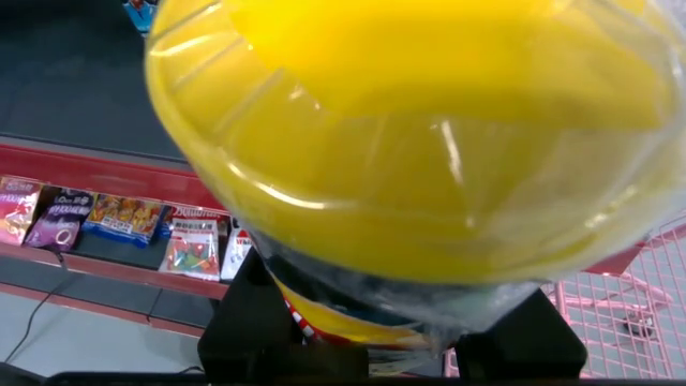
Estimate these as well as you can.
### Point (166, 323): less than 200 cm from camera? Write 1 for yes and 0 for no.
1

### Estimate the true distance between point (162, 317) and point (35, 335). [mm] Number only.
440

